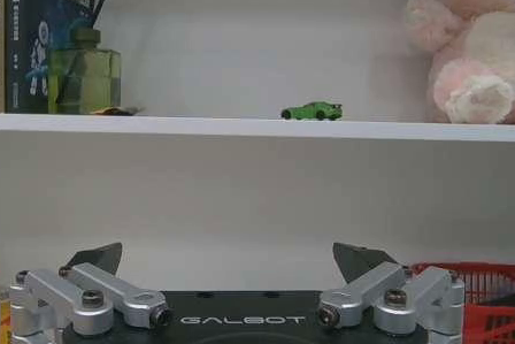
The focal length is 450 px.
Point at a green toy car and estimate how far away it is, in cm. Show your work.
Location: (312, 111)
Endpoints: (282, 110), (341, 110)
Size in pixels = 341 − 282 = 59 px
True size ≈ 7.9 cm
Distance from the camera = focal length × true size / size in pixels = 450 × 7.9 / 59 = 60.3 cm
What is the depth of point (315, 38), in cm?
73.2
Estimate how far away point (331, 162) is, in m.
0.745
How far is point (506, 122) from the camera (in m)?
0.600
